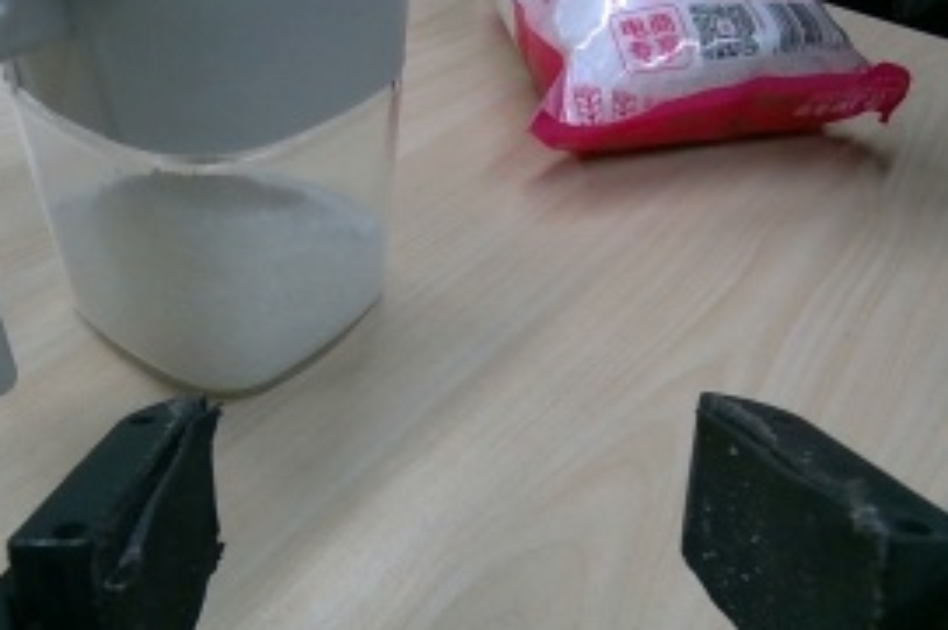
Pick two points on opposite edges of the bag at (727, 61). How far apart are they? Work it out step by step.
True span ≈ 12.5 cm
Edge pixels: (526, 61), (869, 61)
Span in the image = 869 − 526 = 343 px
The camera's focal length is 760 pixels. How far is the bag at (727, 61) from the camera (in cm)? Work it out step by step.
Distance = focal length × true span / span in the image = 760 × 12.5 / 343 = 27.7 cm
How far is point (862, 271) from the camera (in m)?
0.25
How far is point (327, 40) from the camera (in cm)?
13.8
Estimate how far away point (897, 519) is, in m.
0.07
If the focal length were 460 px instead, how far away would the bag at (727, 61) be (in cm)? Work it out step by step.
Distance = focal length × true span / span in the image = 460 × 12.5 / 343 = 16.8 cm
